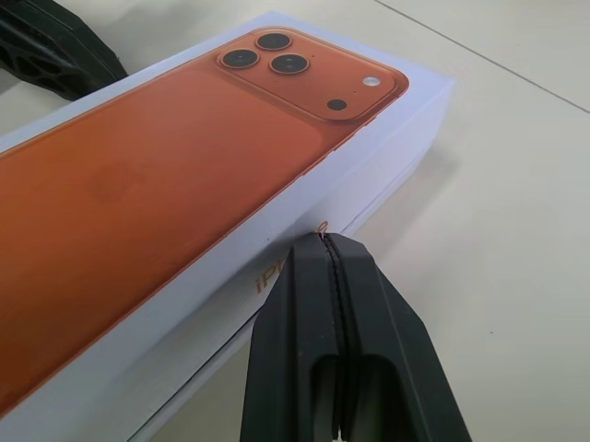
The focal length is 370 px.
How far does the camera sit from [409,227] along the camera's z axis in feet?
0.496

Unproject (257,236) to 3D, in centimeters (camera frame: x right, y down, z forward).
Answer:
(-0.8, 0.4, 8.6)

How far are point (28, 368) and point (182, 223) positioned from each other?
41mm

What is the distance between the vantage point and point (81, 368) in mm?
69

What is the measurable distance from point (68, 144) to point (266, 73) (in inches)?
2.68

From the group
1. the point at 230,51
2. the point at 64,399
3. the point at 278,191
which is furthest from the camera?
the point at 230,51

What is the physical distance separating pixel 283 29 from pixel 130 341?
12.9 cm

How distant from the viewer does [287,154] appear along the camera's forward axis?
0.102m

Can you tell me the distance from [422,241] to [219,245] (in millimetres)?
96

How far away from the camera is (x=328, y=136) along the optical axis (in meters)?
0.106

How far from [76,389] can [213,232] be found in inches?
1.61

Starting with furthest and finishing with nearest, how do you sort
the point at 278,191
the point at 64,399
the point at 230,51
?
the point at 230,51
the point at 278,191
the point at 64,399

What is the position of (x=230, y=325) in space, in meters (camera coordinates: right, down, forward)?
(-0.015, 0.027, 0.093)

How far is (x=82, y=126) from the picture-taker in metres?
0.112

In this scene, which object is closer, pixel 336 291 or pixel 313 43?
pixel 336 291

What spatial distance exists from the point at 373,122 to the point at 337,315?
0.066 metres

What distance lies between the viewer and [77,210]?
0.092 m

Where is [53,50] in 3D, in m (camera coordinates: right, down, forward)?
(-0.094, -0.068, 0.143)

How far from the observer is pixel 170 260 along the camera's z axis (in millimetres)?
82

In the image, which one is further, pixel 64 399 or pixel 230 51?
pixel 230 51

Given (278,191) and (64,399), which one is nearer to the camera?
(64,399)

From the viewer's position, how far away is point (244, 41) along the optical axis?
14.1cm

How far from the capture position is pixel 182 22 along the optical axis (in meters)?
0.231
